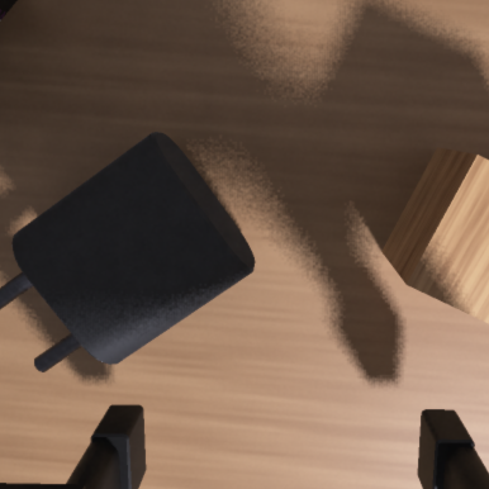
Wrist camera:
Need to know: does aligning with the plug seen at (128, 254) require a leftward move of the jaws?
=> Yes.
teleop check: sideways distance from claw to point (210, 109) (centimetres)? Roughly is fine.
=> Close to 2 cm to the left.
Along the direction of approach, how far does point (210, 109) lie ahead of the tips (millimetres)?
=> I'd say 15 mm.
